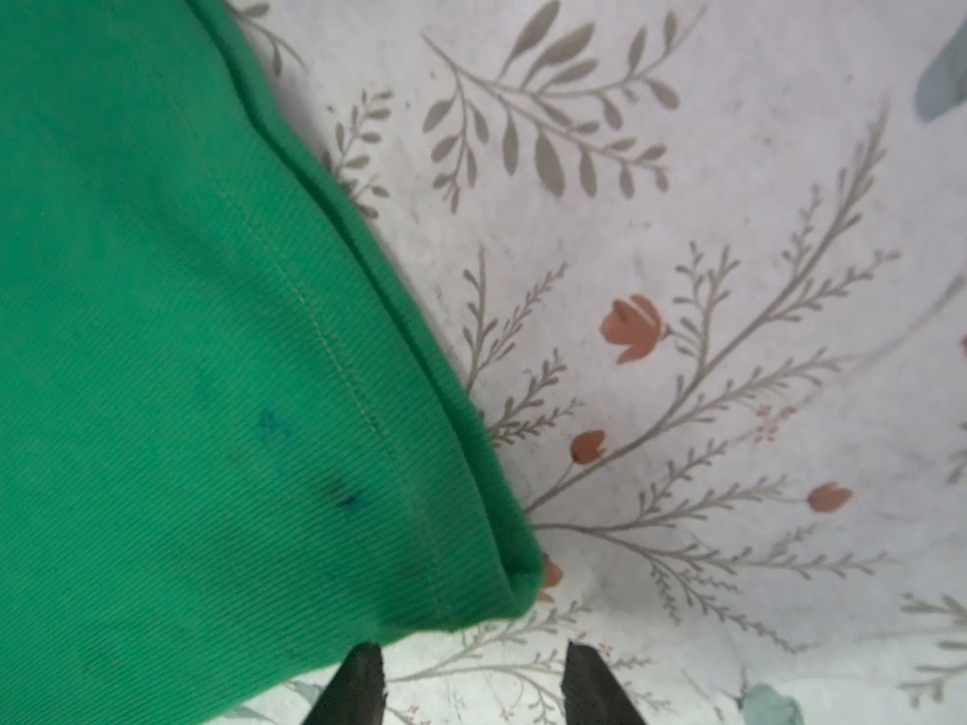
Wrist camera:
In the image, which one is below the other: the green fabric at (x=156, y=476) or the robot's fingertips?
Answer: the robot's fingertips
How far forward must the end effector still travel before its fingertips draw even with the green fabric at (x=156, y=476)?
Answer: about 4cm
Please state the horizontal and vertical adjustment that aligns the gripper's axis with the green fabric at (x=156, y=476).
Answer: 8cm left, 2cm up
